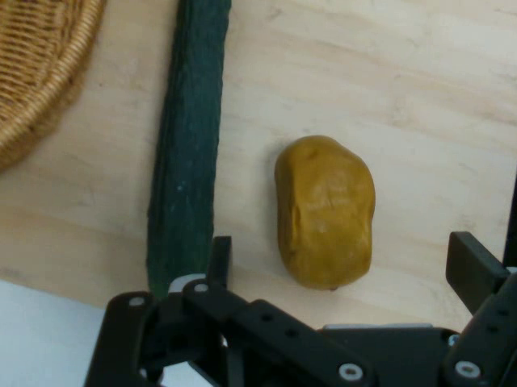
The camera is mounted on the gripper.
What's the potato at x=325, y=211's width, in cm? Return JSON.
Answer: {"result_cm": 5.7}
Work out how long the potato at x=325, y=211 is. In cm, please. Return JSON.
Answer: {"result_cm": 9.3}
